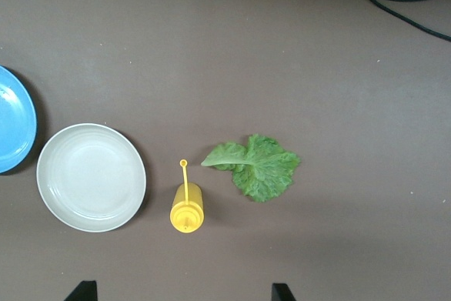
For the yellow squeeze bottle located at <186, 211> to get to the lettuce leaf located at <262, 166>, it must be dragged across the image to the right.
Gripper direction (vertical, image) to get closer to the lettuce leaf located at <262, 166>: up.
